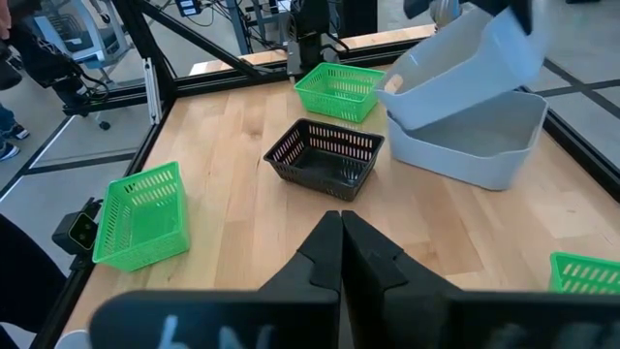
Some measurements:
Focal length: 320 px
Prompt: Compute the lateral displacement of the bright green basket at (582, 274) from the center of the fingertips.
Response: right: 251 millimetres

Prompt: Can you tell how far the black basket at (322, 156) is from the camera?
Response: approximately 540 millimetres

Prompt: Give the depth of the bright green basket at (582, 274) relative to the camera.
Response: approximately 298 millimetres

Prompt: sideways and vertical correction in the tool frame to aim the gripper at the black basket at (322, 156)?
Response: right: 11 millimetres, down: 107 millimetres

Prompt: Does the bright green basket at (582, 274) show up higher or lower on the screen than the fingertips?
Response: lower

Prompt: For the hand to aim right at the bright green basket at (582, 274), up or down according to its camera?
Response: down

